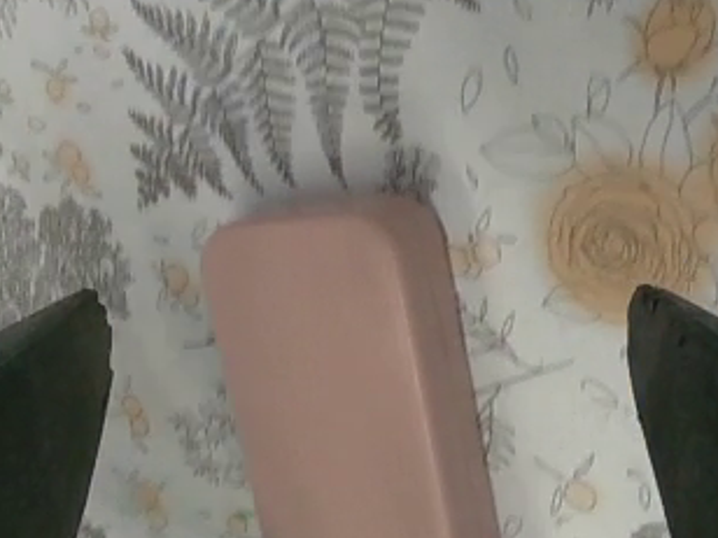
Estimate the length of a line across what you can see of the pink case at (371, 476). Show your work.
True size ≈ 7.0 cm
Endpoints: (257, 498), (481, 455)
Size in pixels = √((481 − 257)² + (498 − 455)²) = 228 px
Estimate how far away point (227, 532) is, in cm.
33.3
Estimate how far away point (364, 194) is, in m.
0.27
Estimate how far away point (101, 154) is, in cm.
31.8
